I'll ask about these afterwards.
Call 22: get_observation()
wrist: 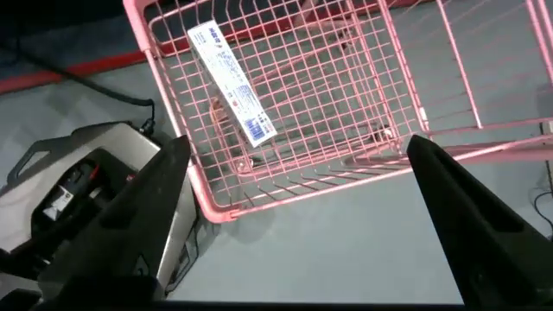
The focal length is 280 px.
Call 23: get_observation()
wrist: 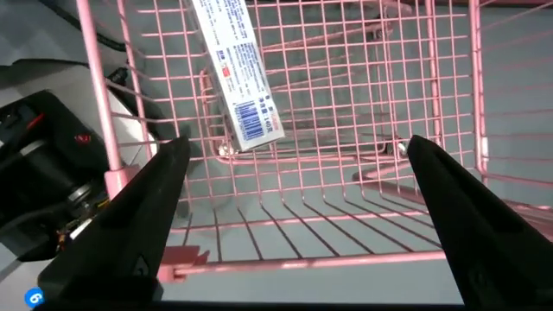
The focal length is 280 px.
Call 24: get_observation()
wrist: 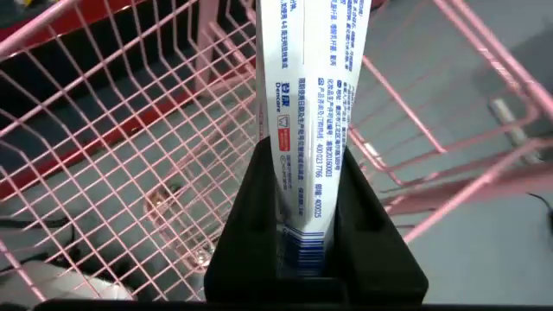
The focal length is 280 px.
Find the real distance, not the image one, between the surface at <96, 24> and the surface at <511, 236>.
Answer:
about 1432 millimetres
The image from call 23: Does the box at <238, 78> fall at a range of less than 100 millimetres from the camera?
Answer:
no
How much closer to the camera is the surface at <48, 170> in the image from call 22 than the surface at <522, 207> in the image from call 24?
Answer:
258 millimetres
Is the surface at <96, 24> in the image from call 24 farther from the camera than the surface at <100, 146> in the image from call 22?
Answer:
no
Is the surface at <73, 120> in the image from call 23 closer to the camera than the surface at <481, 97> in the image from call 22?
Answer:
yes
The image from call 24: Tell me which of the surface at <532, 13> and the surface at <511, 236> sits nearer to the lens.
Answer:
the surface at <511, 236>
